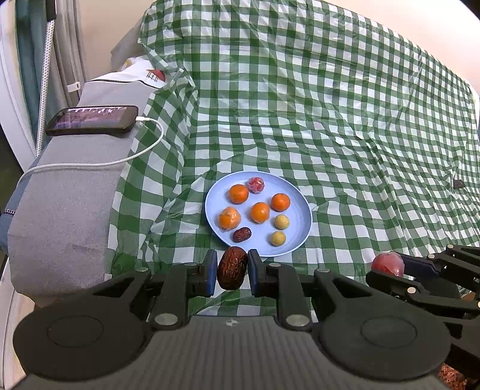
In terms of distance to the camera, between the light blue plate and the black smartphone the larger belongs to the light blue plate.
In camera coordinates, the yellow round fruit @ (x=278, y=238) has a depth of 37.1 cm.
